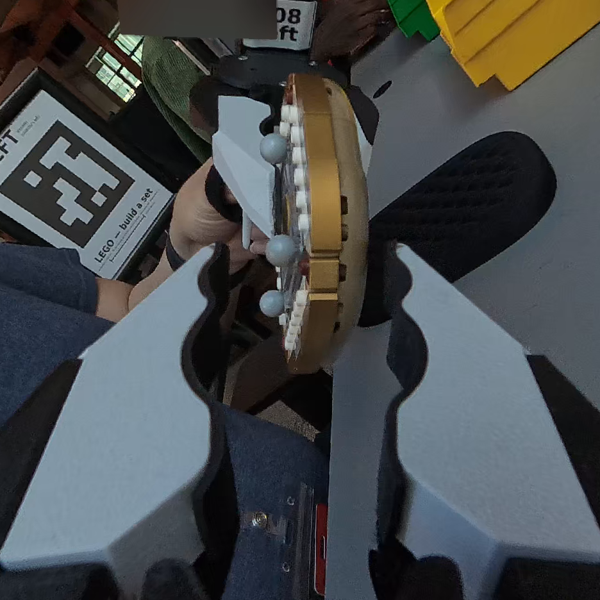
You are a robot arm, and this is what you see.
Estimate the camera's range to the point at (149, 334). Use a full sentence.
In this image, the depth of the point at (149, 334) is roughly 10 centimetres.

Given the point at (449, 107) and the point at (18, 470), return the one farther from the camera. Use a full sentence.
For the point at (449, 107) versus the point at (18, 470), the deeper object is the point at (449, 107).

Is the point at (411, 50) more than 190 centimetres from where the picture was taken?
No

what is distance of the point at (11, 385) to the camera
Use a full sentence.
Relative to the camera, the point at (11, 385) sits at a depth of 33 centimetres.

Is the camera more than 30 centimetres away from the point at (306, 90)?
No

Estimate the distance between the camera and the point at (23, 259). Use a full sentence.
The point at (23, 259) has a depth from the camera of 47 centimetres.

